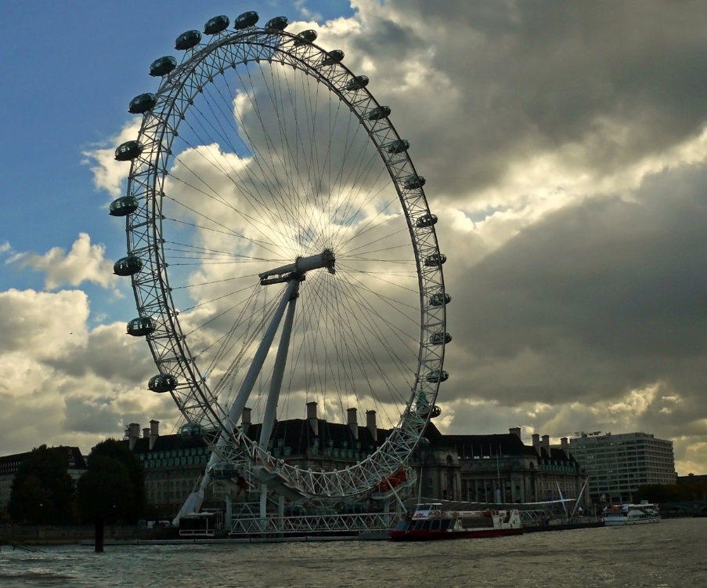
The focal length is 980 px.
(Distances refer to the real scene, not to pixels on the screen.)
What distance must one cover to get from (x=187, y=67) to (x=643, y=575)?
1908 inches

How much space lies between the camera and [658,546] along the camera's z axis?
73625mm

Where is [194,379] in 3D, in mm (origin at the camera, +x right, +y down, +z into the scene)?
(-11968, 6455, 73562)

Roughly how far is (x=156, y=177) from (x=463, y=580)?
3934 centimetres

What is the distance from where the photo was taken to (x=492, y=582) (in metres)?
45.6

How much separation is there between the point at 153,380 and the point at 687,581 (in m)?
41.0

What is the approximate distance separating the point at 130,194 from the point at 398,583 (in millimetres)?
38325

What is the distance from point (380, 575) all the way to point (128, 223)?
34.3 metres

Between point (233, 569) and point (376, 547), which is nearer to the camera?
point (233, 569)

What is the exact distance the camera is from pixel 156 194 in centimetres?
7231

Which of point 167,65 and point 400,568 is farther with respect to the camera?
point 167,65

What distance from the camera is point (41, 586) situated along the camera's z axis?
47.3m

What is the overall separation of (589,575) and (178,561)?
27118 mm

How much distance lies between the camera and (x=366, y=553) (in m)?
68.8

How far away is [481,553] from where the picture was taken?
2665 inches

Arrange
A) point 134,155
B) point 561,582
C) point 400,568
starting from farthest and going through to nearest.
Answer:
point 134,155 > point 400,568 > point 561,582

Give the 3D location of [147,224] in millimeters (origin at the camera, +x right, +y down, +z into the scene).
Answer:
(-15149, -5098, 71875)

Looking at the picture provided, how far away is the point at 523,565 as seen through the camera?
5591 centimetres

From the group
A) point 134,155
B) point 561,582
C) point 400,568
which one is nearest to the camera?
point 561,582

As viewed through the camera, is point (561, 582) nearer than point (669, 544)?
Yes

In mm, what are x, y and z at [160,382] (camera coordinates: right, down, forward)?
(-14158, 6532, 71812)

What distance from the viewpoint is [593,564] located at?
185ft

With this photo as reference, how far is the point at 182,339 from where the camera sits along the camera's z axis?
238 feet
